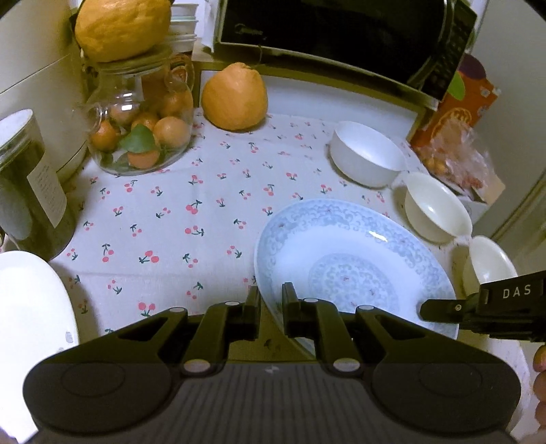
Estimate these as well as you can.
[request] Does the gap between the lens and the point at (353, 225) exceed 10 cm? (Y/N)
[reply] Y.
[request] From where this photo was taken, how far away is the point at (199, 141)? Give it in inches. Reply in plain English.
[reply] The point at (199, 141) has a depth from the camera of 11.8 in.
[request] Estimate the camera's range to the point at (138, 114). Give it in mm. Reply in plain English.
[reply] The depth of the point at (138, 114) is 227 mm.
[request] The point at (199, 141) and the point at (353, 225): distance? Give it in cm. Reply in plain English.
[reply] Taking depth into account, the point at (199, 141) and the point at (353, 225) are 21.1 cm apart.
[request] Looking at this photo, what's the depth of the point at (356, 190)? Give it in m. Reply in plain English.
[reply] The point at (356, 190) appears at a camera distance of 0.308 m.
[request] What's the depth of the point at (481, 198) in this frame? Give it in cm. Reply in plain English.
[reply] Measured from the camera, the point at (481, 198) is 59.0 cm away.
